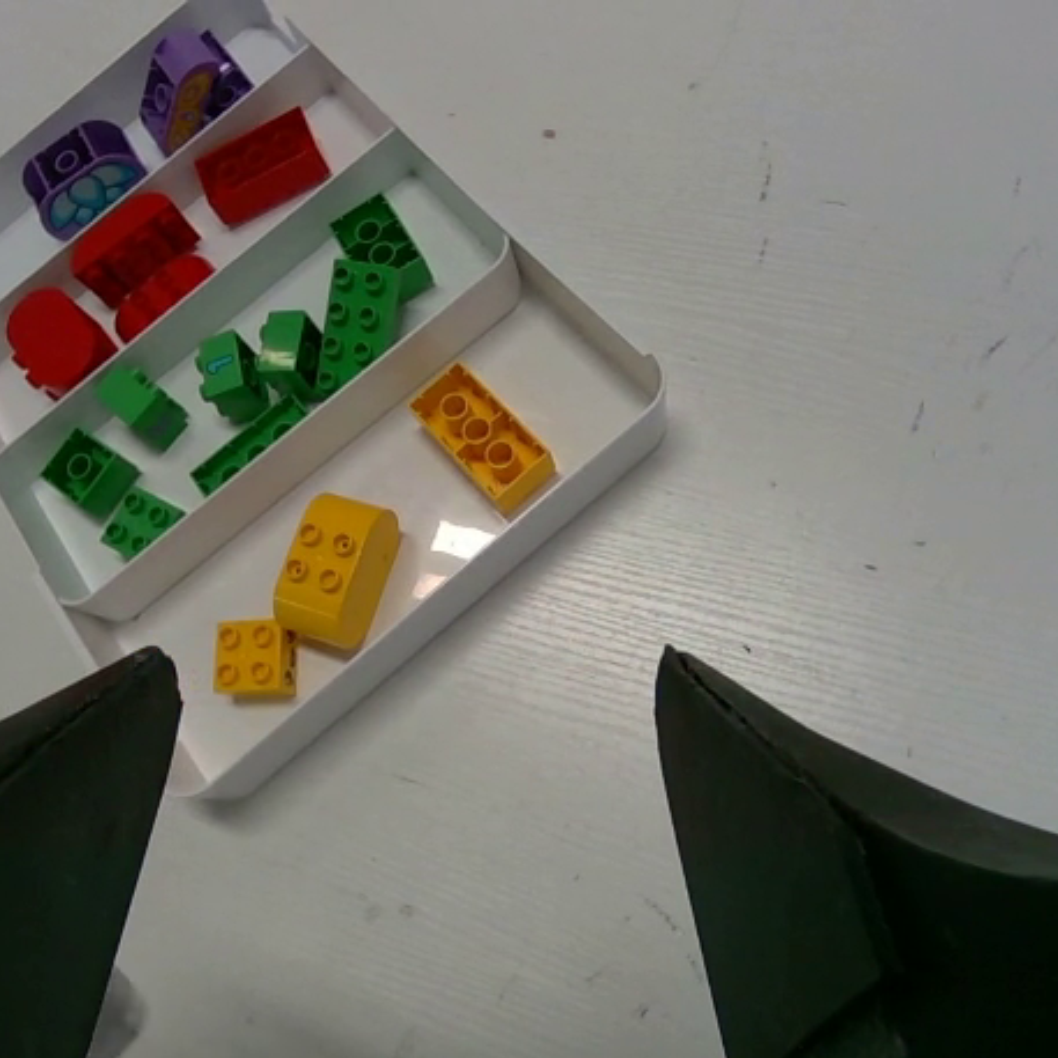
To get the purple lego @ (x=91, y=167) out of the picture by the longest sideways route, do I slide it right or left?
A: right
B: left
A: right
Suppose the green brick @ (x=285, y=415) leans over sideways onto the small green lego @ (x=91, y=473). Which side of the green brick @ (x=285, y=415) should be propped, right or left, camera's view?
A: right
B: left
B: left
